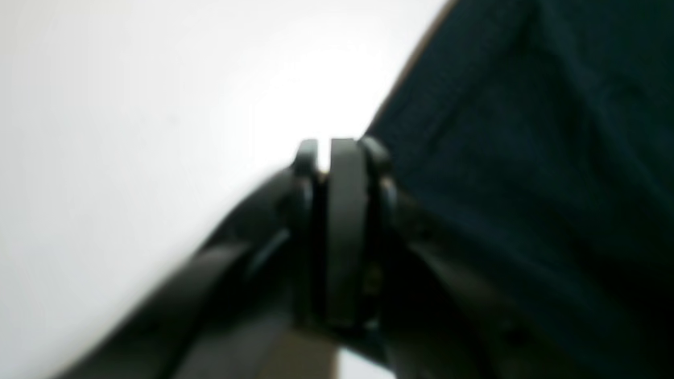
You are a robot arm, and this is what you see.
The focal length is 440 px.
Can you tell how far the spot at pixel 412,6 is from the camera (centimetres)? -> ~16.8 centimetres
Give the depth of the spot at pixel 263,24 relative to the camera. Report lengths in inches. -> ~5.7 inches
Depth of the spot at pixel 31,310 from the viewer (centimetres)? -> ~10.6 centimetres
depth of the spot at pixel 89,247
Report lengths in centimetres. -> ~11.3 centimetres
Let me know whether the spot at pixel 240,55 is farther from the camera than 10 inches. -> no
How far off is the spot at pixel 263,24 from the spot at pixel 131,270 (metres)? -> ~0.088 metres
